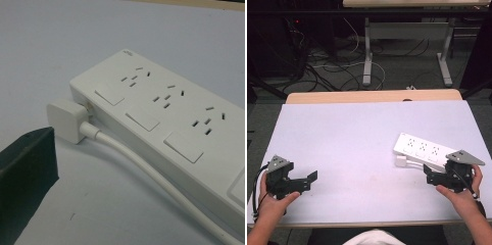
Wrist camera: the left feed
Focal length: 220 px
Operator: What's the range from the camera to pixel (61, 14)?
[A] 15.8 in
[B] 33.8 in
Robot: A
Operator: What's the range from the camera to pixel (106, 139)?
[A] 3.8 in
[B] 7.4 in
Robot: B
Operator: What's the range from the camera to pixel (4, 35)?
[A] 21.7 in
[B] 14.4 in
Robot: B
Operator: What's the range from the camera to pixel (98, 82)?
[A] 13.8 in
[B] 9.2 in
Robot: B
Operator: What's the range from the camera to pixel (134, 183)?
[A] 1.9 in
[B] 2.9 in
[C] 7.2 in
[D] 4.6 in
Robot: C
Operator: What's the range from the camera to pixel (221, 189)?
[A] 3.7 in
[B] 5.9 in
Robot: B
